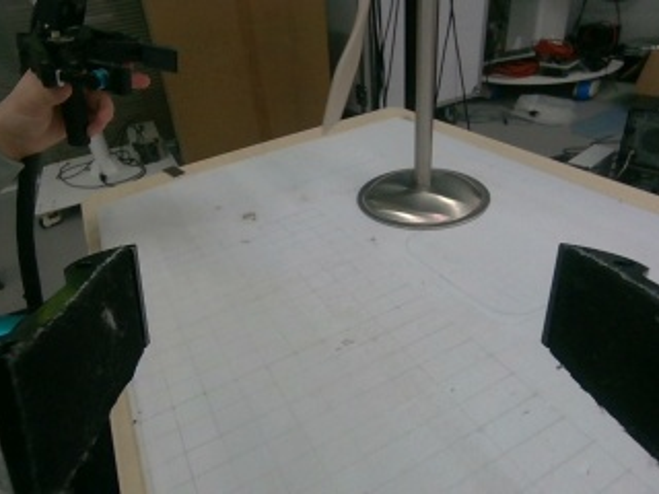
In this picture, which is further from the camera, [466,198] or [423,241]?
[466,198]

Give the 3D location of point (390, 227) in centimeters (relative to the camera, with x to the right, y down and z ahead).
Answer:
(6.4, -2.1, 48.1)

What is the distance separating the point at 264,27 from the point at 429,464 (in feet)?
6.44

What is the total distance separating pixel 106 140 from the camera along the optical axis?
2358 millimetres

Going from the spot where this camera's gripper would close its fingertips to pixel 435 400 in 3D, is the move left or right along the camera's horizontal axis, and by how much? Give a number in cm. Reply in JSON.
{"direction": "right", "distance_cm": 6.8}

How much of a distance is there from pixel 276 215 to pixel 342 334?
21.5cm

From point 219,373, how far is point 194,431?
1.91 inches

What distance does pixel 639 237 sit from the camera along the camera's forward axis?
1.400ft

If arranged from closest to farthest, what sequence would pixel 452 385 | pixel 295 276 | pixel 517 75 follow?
pixel 452 385 → pixel 295 276 → pixel 517 75

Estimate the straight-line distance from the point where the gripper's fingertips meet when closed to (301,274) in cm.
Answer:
31.1

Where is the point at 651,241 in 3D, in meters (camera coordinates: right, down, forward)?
(0.286, -0.005, 0.419)

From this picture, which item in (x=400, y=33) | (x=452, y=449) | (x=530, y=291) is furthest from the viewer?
(x=400, y=33)

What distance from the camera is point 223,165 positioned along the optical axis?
67.6 cm

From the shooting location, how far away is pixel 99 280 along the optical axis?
7.5 cm

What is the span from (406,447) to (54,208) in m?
2.13

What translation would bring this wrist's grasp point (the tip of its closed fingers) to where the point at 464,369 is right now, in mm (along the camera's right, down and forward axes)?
(92, 78, 203)

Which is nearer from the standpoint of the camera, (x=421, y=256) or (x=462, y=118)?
(x=421, y=256)

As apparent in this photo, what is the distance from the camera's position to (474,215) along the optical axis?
481 millimetres

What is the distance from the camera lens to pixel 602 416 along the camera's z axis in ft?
0.91

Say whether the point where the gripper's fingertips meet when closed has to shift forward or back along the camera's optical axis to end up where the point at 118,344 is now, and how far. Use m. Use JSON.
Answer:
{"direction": "back", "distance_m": 0.033}

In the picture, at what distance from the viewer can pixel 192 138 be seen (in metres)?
1.98

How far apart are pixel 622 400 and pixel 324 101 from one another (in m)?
2.20

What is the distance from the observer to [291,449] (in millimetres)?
274

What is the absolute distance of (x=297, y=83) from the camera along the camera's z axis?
205.6 cm

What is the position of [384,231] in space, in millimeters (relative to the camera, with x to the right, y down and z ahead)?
(56, -16, 475)

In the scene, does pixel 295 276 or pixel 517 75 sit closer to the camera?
pixel 295 276

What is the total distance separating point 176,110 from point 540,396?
1.91 m
